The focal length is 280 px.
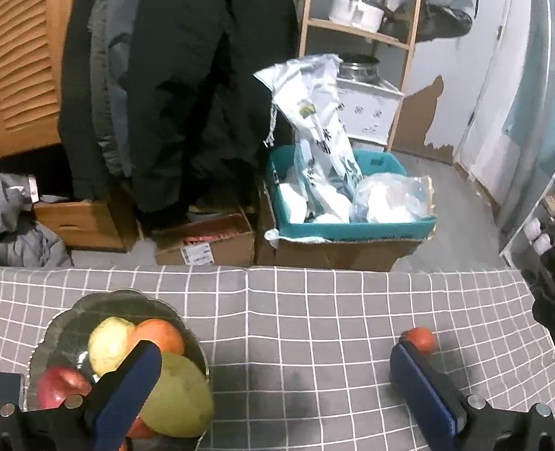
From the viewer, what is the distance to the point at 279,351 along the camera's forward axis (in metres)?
0.30

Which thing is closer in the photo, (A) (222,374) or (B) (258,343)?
(A) (222,374)

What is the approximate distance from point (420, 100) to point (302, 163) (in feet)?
4.46

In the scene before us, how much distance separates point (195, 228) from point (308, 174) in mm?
383

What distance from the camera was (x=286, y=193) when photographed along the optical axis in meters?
0.60

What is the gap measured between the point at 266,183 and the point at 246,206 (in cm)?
27.3

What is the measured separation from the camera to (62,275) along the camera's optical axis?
32.6 cm

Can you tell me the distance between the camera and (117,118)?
0.43m

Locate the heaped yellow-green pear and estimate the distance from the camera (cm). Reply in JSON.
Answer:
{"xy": [176, 398], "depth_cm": 17.1}

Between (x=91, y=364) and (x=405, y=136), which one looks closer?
(x=91, y=364)

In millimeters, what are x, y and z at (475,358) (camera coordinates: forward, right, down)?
(316, 316, 196)

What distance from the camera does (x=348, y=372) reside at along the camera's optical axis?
0.974ft

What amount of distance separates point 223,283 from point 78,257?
77.0 centimetres

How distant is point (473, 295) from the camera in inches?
15.38

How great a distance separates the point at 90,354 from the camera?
0.23 metres

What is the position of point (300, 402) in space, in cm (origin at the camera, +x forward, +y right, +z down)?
(25.7, 2.6, 19.2)

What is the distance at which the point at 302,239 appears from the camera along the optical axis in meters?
0.51

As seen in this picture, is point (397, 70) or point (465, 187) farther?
point (465, 187)
